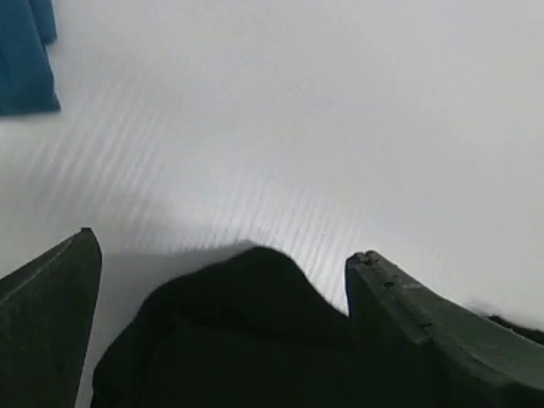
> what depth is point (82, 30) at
21.1 centimeters, roughly.
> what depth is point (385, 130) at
26.7 centimeters, roughly.
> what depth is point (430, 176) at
27.9 centimeters, roughly.
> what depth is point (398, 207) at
27.2 centimeters, roughly.
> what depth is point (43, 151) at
20.7 centimeters, roughly.
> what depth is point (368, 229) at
26.6 centimeters, roughly.
